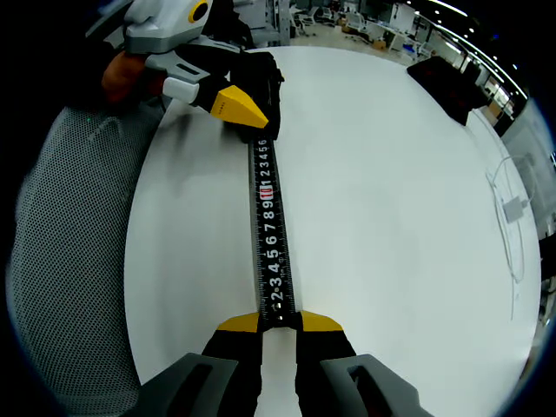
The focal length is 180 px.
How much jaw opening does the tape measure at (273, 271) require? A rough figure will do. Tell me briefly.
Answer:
About 23 millimetres.
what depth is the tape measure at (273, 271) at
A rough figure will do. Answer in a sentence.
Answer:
Its depth is about 113 millimetres.
